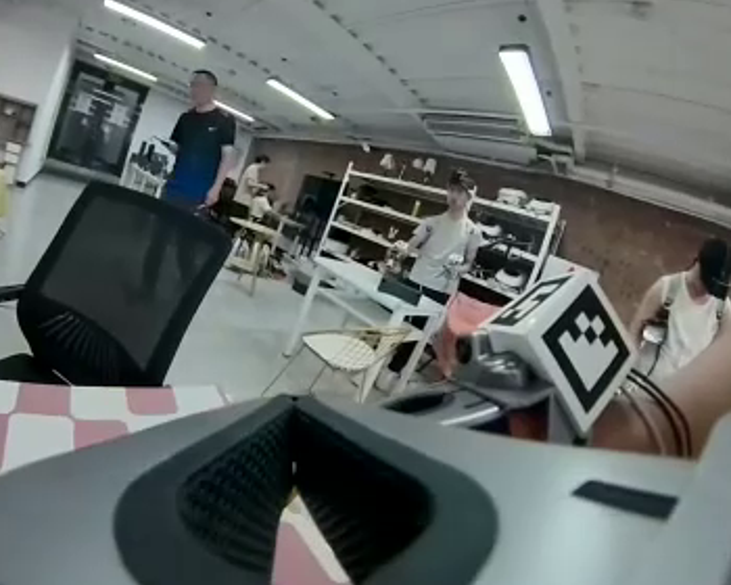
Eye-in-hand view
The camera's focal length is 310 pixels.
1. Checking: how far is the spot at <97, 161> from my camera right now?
The camera is 3505 mm from the spot at <97, 161>.
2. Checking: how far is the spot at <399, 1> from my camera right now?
The camera is 1939 mm from the spot at <399, 1>.
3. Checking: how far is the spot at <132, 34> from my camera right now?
The camera is 2950 mm from the spot at <132, 34>.
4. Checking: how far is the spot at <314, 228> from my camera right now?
The camera is 4802 mm from the spot at <314, 228>.
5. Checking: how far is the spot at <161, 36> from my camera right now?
The camera is 2991 mm from the spot at <161, 36>.
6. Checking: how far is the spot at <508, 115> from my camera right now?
The camera is 3138 mm from the spot at <508, 115>.
